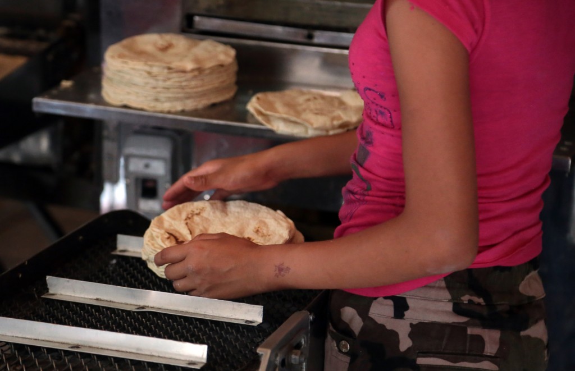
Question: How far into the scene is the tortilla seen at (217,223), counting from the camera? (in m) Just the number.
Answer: 1.51

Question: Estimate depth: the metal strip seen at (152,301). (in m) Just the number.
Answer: 1.28

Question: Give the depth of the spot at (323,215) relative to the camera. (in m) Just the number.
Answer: 2.25

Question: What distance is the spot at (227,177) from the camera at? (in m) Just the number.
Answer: 1.53

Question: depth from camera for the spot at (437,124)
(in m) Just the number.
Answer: 1.10

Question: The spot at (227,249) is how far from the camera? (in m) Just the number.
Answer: 1.26

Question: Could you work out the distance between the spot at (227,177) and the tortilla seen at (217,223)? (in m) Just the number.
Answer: 0.07

